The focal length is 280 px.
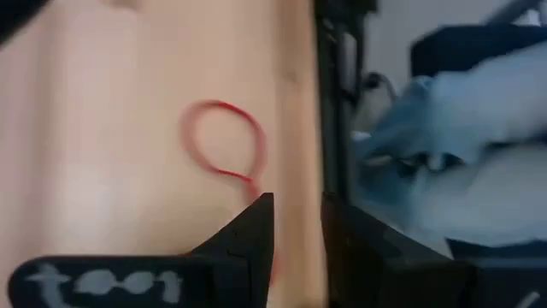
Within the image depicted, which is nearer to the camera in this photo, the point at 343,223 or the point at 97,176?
the point at 343,223

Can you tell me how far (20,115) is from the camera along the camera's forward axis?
0.412 ft

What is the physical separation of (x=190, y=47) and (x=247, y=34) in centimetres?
3.3

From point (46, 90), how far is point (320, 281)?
0.536ft

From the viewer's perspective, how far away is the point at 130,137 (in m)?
0.134

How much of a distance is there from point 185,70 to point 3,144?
0.087m

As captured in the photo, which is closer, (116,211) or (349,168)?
(116,211)

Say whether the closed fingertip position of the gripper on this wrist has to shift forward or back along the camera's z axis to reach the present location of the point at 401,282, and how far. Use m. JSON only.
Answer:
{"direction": "back", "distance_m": 0.056}

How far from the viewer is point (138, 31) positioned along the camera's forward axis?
0.143 metres

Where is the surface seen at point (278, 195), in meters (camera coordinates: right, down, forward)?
(0.001, 0.020, 0.145)

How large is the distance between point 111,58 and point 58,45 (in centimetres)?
2.4

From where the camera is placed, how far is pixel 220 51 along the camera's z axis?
0.497 ft

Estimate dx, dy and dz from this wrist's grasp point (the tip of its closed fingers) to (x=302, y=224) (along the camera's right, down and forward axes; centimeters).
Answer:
(0.4, 1.6, 3.6)

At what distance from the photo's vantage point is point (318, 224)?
14.7cm

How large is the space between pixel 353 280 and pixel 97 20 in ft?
0.544

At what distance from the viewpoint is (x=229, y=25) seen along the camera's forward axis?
155 millimetres

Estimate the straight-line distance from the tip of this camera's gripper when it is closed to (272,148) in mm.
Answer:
47

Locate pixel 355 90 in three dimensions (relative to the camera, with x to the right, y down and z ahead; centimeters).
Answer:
(4.7, -3.9, 16.3)

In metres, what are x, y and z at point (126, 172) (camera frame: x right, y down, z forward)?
(-0.071, 0.007, 0.131)

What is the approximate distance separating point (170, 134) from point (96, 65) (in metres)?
0.050

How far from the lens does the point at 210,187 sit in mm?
139

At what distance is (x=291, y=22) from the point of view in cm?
16.4

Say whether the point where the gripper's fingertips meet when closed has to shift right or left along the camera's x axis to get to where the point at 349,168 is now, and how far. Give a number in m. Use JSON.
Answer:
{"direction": "right", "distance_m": 0.031}

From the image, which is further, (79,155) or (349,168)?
(349,168)

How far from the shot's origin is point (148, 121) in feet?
0.450
